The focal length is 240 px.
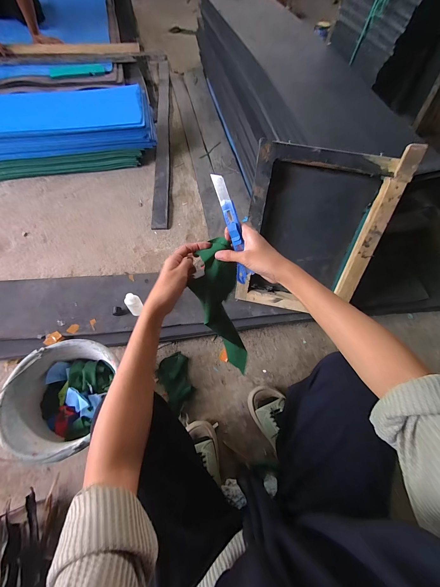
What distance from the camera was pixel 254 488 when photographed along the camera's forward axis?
0.38 m

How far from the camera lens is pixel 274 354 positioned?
0.75m

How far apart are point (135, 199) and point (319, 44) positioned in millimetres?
899

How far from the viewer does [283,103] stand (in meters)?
0.73

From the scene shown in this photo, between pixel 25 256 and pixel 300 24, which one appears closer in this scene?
pixel 25 256

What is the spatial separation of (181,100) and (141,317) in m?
1.56

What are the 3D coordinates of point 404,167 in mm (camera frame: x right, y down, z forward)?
(370, -253, 490)

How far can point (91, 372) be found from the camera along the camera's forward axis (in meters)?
0.62

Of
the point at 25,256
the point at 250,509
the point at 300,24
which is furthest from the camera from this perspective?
the point at 300,24

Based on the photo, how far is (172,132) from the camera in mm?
1243

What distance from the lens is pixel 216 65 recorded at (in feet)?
4.29

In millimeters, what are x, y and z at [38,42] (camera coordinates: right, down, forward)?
(-1104, -1522, 1488)

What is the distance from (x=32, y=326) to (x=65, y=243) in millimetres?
358

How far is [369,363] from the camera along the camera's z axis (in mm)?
293

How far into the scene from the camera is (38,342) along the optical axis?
67.0 centimetres

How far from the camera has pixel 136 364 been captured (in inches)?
12.62

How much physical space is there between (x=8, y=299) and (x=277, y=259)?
0.79 m

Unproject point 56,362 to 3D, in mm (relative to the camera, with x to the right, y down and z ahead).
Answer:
(-409, 171, 611)

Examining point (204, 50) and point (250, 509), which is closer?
point (250, 509)

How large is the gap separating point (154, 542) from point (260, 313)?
1.860ft

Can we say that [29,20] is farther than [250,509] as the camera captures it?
Yes

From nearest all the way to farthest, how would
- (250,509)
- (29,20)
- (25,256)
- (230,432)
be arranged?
(250,509)
(230,432)
(25,256)
(29,20)

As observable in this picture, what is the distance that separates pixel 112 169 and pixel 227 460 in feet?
4.02
